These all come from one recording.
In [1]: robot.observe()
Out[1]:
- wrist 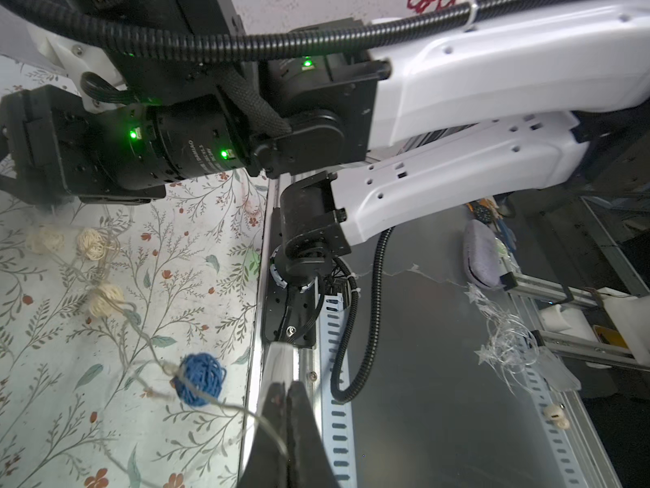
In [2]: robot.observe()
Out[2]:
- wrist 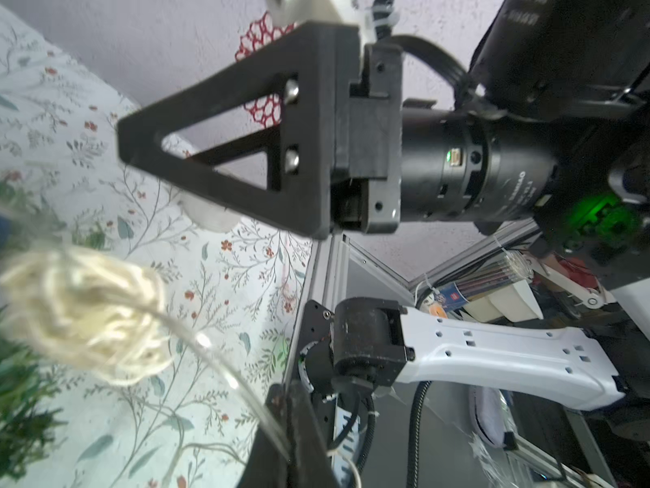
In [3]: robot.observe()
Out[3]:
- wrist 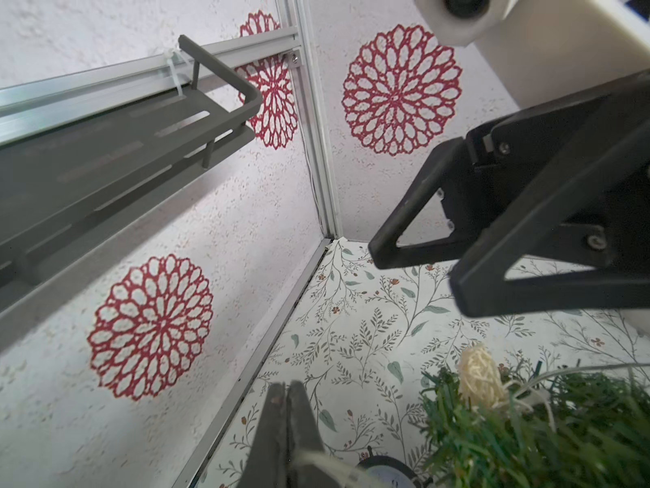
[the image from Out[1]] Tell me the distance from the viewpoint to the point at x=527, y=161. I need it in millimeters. 226
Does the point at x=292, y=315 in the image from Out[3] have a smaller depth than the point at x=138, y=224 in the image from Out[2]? Nope
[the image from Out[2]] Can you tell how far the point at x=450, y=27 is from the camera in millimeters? 398
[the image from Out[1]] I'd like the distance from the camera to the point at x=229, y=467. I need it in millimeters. 255
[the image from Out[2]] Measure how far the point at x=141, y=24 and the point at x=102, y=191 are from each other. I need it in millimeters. 310
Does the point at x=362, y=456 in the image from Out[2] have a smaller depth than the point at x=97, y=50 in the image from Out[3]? Nope
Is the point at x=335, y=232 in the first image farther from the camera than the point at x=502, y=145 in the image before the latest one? Yep
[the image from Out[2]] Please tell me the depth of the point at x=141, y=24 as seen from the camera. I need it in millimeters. 424
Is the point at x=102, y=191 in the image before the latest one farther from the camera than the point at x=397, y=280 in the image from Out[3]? Nope
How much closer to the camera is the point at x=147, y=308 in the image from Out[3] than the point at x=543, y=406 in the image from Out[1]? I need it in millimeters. 173
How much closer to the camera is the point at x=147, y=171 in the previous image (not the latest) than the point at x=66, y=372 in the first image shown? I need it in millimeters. 133
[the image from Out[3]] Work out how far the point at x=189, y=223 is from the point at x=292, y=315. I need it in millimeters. 262
